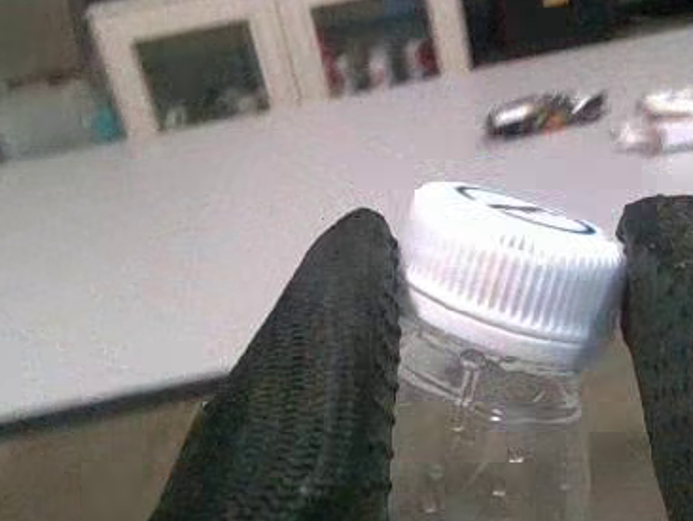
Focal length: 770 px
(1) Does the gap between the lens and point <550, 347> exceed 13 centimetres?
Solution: nope
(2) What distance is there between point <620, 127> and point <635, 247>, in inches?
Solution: 25.2 inches or so.
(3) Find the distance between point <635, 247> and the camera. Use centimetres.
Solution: 9.1 centimetres from the camera.
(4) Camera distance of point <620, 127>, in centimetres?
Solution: That's 68.1 centimetres.
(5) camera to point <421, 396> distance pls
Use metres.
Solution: Point <421, 396> sits about 0.104 metres away.
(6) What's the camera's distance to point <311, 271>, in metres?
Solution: 0.088 metres, roughly.
